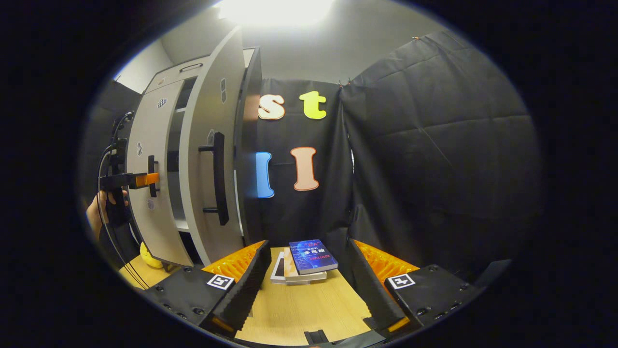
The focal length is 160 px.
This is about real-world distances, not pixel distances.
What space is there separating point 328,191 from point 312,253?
1.674ft

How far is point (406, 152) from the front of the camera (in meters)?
0.593

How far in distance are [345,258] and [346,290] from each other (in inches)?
21.56

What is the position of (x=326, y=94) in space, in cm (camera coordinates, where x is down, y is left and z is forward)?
(-73.1, -12.1, 104.2)

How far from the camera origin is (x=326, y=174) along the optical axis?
1.037 m

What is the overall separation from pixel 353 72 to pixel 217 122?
1.518 m

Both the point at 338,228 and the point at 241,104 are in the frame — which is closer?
the point at 241,104

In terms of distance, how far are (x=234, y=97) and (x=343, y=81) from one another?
1.184 meters

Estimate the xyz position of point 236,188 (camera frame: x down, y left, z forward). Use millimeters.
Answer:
(32, 199, 385)

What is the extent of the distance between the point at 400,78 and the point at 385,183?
0.644m

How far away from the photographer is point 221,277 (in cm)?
6.3

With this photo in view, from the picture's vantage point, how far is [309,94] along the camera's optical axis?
40.34 inches

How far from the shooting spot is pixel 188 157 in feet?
0.471

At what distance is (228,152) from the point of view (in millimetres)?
325

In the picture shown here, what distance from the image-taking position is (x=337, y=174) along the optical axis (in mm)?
1024

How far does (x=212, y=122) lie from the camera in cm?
21.2

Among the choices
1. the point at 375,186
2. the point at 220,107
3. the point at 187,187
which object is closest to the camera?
the point at 187,187

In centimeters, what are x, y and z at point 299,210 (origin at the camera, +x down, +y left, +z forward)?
(24.9, 7.2, 100.4)

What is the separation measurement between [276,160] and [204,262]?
0.862 metres

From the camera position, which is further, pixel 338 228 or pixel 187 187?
pixel 338 228

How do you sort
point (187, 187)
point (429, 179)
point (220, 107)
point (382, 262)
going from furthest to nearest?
1. point (429, 179)
2. point (220, 107)
3. point (187, 187)
4. point (382, 262)

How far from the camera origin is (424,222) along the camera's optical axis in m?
0.522

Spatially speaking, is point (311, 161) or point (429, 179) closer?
point (429, 179)
